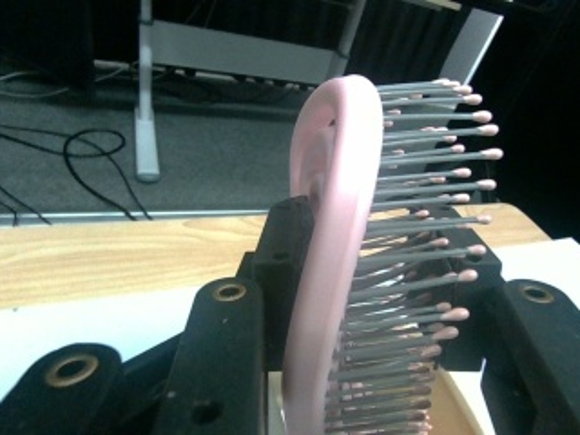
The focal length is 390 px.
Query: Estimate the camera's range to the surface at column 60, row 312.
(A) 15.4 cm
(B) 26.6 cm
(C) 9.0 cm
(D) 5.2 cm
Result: (B)
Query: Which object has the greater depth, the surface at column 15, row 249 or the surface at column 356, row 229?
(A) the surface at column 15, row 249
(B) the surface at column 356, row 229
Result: (A)
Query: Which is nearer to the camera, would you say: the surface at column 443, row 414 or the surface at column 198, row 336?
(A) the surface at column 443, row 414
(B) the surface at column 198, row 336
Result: (B)
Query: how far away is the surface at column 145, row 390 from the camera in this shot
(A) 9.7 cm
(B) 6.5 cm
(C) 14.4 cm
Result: (B)
